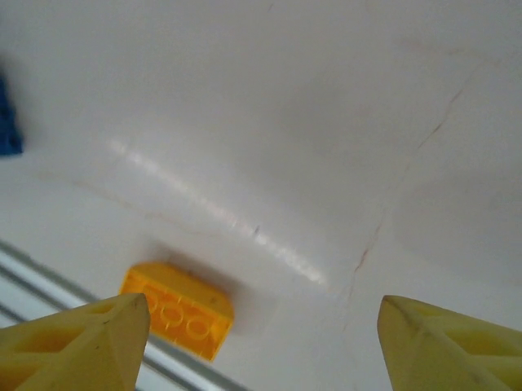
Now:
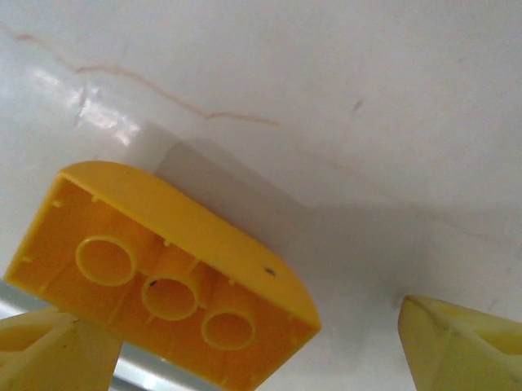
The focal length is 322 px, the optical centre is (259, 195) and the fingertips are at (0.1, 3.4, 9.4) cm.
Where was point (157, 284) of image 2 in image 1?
[165, 310]
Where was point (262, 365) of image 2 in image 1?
[214, 344]
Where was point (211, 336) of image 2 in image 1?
[191, 332]
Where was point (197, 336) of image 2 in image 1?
[185, 332]
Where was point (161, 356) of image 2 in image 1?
[173, 341]
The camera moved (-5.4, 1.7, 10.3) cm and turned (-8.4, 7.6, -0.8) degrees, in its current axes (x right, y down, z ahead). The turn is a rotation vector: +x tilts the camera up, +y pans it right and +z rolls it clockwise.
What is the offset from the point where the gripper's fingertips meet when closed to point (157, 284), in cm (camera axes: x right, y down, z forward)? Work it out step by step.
Match in image 1: (165, 310)
Lens distortion: small
With the camera's turn undone = (165, 310) rotated by (8.4, -7.6, 0.8) degrees = (120, 262)
Disparity in x = 120 - 157 = -37 px
Pixels from centre = 120 - 259 = -139 px
Depth = (focal length * move right - pixels from centre * move ahead) / disparity = (322 * (-5.4) - (-139) * 10.3) / (-37) = (-1738.8 - (-1431.7)) / (-37) = -307.1 / (-37) = 8.3 cm
Right of the camera = (x - centre x) * depth / focal length = (157 - 259) * 8.3 / 322 = -2.6 cm
Down from the camera = (y - centre y) * depth / focal length = (284 - 195) * 8.3 / 322 = 2.3 cm
From the fingertips = (right, down, depth) - fingertips = (-2.6, 2.3, 8.3) - (0.1, 3.4, 9.4) = (-2.7, -1.1, -1.1) cm
If I closed now, would that point be between the fingertips? maybe
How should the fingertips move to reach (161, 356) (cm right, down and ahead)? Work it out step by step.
Match in image 1: (173, 341)
Lens distortion: small
With the camera's turn undone = (173, 341) rotated by (8.4, -7.6, 0.8) degrees = (130, 291)
Disparity in y = 291 - 356 = -65 px
Pixels from centre = 291 - 195 = 96 px
Depth = (focal length * move down - pixels from centre * move ahead) / disparity = (322 * 1.7 - 96 * 10.3) / (-65) = (547.4 - 988.8) / (-65) = -441.4 / (-65) = 6.8 cm
Right of the camera = (x - centre x) * depth / focal length = (161 - 259) * 6.8 / 322 = -2.1 cm
Down from the camera = (y - centre y) * depth / focal length = (356 - 195) * 6.8 / 322 = 3.4 cm
From the fingertips = (right, down, depth) - fingertips = (-2.1, 3.4, 6.8) - (0.1, 3.4, 9.4) = (-2.2, 0.0, -2.6) cm
If I closed now, would that point be between the fingertips? maybe
